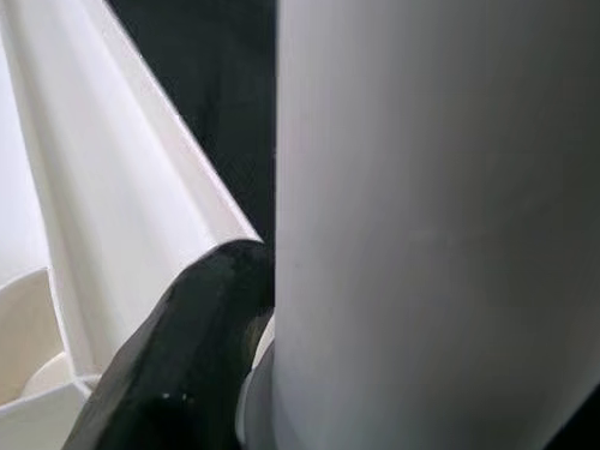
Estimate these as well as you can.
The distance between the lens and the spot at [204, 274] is 7.2cm.
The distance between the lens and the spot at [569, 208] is 4.2cm.
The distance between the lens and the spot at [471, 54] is 3.7cm.
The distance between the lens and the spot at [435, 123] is 4.0cm.
